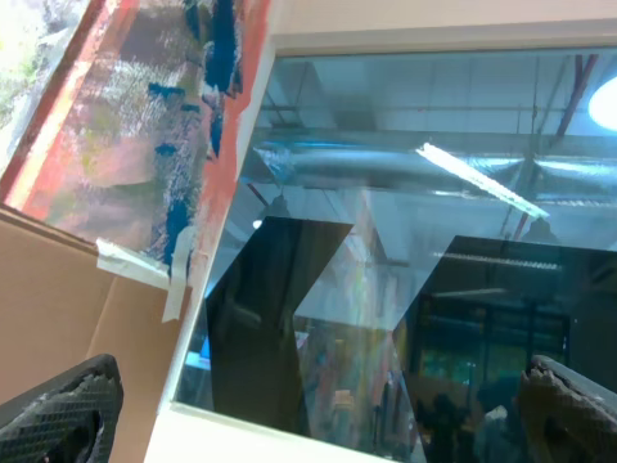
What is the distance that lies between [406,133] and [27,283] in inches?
29.78

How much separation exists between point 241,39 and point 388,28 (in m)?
0.350

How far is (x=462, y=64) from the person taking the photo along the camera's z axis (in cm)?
95.8

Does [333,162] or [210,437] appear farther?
[333,162]

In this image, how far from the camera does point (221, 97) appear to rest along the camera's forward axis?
0.915m

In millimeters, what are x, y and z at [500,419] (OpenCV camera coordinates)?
(320, 313, 680)

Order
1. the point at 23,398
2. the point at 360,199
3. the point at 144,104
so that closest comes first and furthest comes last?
the point at 23,398 < the point at 144,104 < the point at 360,199

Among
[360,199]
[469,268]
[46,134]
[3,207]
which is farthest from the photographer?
[360,199]

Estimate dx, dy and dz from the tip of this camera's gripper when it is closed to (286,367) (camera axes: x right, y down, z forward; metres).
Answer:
(-0.045, 0.230, 0.719)

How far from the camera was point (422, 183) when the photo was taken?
0.872 meters

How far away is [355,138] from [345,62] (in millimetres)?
234

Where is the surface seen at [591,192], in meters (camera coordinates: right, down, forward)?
(0.536, -0.074, 0.770)

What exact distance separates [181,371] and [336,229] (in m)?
0.432

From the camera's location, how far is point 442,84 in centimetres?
95.4

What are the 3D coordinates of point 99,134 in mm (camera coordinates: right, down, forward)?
(-314, -146, 633)

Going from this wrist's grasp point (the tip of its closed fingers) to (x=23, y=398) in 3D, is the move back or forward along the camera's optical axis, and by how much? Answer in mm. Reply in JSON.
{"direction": "back", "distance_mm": 22}

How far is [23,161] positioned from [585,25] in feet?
3.482

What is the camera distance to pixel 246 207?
96.6 cm

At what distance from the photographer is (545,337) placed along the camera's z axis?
702mm

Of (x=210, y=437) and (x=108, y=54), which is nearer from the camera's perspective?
(x=108, y=54)

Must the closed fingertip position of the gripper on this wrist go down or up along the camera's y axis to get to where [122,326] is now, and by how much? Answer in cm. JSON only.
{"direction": "down", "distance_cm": 12.4}

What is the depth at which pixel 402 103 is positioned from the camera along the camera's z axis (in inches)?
37.98

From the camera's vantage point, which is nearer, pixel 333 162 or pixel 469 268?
pixel 469 268

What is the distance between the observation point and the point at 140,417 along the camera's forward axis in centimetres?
75.8

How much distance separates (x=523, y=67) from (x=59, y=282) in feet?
3.249

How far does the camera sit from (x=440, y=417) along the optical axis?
2.326ft

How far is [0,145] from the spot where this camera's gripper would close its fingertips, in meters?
0.569
